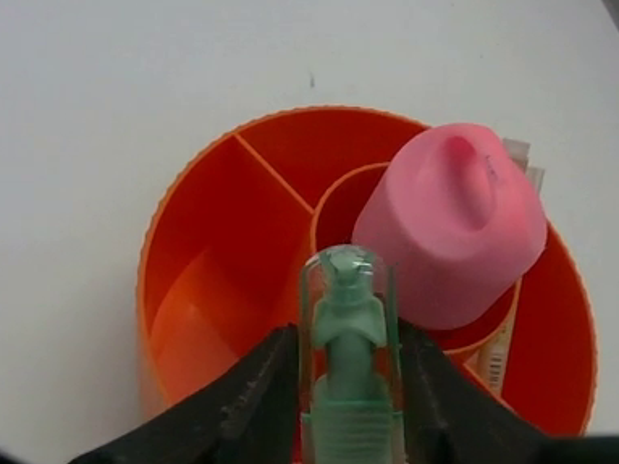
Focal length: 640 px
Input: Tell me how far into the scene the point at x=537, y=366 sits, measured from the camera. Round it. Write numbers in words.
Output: Nine inches
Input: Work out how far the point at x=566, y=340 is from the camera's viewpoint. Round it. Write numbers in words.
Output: Eight inches
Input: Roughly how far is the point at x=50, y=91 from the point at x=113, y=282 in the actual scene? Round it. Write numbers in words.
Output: Four inches
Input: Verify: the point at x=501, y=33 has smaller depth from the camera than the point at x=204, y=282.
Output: No
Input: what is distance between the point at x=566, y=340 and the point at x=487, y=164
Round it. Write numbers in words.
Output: Four inches
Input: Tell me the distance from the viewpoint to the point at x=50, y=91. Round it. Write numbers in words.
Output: Thirteen inches
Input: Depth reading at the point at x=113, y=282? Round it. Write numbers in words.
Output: Eleven inches
